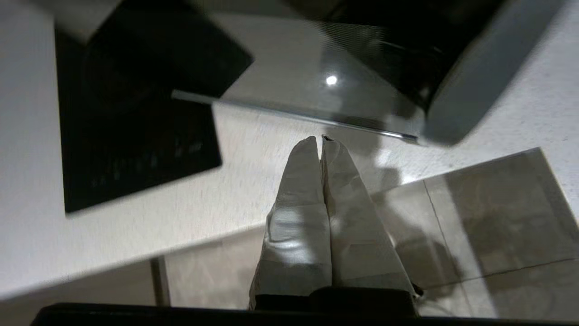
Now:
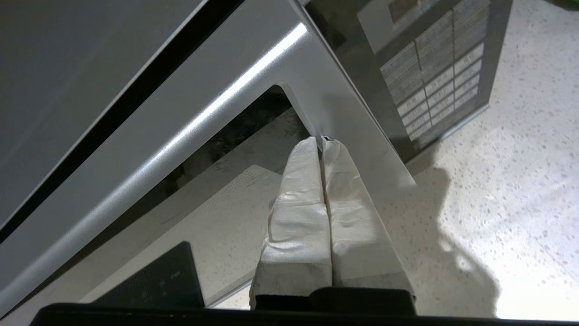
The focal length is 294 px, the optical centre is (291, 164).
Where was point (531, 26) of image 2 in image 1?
out of view
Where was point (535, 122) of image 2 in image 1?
out of view
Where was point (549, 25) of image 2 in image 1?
out of view
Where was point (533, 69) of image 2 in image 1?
out of view
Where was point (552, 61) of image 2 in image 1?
out of view
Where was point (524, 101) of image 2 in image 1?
out of view
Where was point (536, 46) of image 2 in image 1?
out of view
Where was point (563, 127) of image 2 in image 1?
out of view
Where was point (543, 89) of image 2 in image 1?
out of view
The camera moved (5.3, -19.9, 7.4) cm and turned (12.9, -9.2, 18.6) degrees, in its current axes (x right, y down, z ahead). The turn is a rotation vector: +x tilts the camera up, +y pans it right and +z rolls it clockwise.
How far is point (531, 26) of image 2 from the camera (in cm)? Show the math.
Same point in image 1: out of view, so can't triangulate
Estimated depth ≈ 30.9 cm
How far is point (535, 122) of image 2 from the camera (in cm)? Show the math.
Same point in image 1: out of view, so can't triangulate
Estimated depth ≈ 28.7 cm
